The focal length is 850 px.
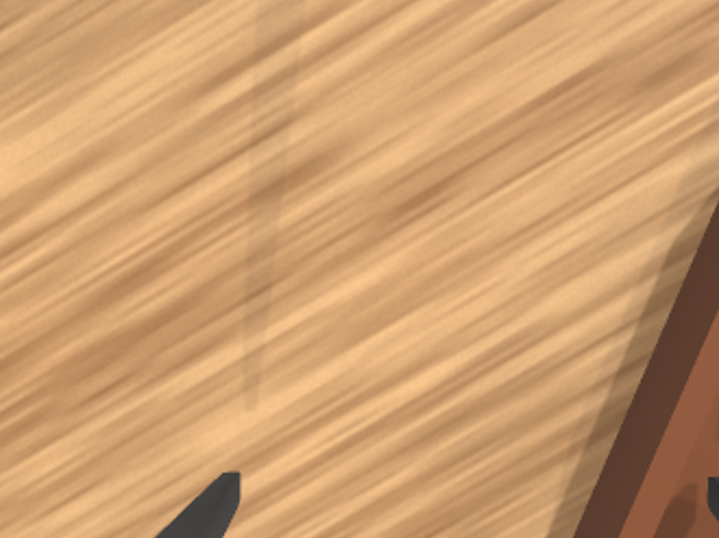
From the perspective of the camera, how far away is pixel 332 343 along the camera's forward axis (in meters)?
0.15

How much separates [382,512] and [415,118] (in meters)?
0.07

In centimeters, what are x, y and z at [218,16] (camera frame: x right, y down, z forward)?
(-2.4, -4.3, 14.6)

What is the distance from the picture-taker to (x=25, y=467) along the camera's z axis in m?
0.16

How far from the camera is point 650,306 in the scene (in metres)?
0.15

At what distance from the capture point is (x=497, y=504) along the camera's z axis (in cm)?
15.7

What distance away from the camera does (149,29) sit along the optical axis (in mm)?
147

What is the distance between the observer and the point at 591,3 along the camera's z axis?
142mm

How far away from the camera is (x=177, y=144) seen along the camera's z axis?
15.0 centimetres

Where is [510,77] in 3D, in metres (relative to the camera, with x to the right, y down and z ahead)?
(0.026, -0.033, 0.145)

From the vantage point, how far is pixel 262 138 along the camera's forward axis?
0.15 m

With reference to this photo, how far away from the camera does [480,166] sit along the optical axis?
0.484ft

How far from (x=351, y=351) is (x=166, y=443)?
0.04 meters

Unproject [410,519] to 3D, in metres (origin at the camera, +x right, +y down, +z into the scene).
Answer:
(0.010, 0.046, 0.159)
